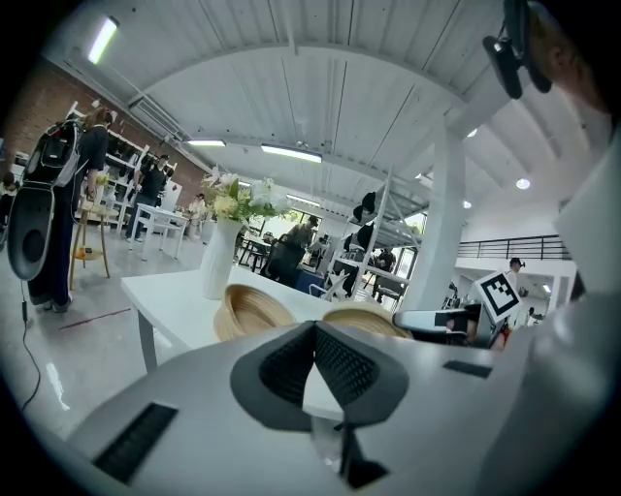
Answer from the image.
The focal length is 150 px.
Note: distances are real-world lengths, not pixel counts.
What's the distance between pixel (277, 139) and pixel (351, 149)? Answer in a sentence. It comes to 1.58m.
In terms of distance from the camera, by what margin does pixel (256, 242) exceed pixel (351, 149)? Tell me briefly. by 1.47m
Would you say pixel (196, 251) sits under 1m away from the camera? no
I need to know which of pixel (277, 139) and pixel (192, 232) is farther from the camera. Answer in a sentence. Pixel (192, 232) is the more distant one.
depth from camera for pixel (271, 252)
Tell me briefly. Somewhere near 2.06m.
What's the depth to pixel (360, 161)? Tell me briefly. Somewhere near 2.54m.
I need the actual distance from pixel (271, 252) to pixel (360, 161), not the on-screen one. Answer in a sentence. The distance is about 2.40m.
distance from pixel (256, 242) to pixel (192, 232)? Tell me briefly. Roughly 2.43m.
